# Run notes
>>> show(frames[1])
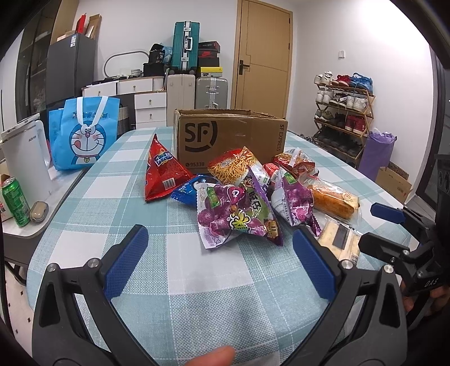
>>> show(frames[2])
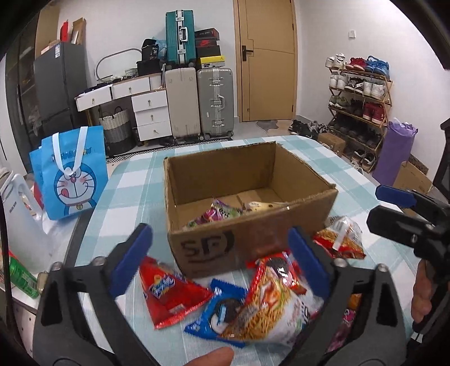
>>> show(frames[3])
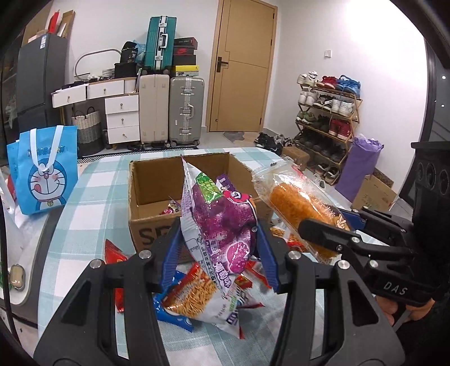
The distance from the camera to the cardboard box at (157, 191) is 33.1 centimetres.
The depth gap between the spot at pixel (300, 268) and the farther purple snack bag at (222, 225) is 3.7 centimetres.
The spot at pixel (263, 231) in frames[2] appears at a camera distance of 17.8 centimetres.
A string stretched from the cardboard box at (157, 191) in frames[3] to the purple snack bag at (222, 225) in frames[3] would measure 26.4 centimetres.
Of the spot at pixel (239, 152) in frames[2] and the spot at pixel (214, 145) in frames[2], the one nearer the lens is the spot at pixel (239, 152) in frames[2].
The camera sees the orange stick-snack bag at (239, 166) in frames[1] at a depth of 21.0 centimetres.
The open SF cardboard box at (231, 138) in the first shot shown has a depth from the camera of 29.5 centimetres.
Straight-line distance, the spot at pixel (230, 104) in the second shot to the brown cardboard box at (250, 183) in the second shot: 153.3 centimetres.
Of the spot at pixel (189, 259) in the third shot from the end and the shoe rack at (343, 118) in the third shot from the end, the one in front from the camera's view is the spot at pixel (189, 259) in the third shot from the end.
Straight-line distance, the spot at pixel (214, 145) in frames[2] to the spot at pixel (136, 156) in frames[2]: 26.7 centimetres.
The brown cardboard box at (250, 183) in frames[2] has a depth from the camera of 33.2 centimetres.
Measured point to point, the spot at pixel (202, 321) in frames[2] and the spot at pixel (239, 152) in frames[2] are 25.8 centimetres apart.
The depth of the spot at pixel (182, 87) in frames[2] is 148.8 centimetres.
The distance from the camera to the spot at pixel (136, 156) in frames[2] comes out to 52.8 centimetres.
